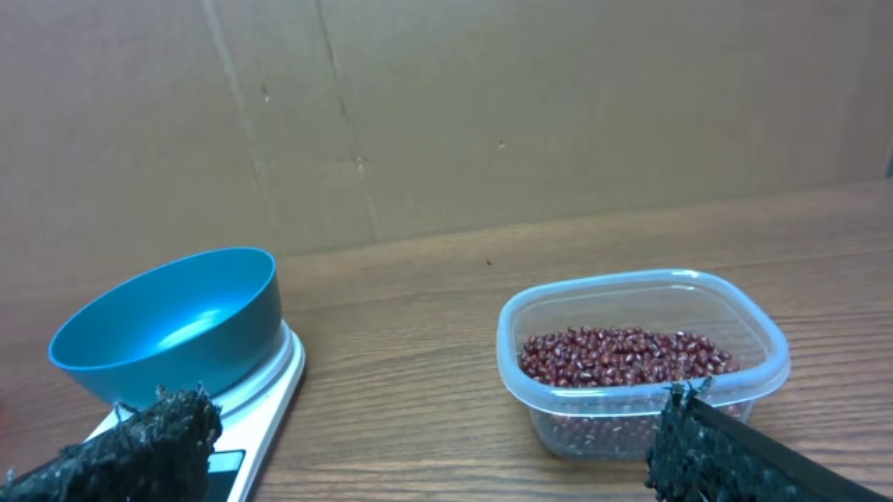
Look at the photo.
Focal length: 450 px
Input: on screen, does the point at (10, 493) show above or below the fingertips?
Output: Below
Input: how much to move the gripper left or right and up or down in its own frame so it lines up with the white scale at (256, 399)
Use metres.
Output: Left 0.147 metres and down 0.182 metres
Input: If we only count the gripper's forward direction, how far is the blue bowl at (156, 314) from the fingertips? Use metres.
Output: 0.278 metres
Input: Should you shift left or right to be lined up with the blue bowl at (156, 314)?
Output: Left
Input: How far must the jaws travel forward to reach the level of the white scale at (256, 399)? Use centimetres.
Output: 19.9 centimetres
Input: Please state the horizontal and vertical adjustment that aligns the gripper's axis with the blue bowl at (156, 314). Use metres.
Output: Left 0.265 metres and down 0.156 metres
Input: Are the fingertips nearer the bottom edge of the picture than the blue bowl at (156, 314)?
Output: Yes
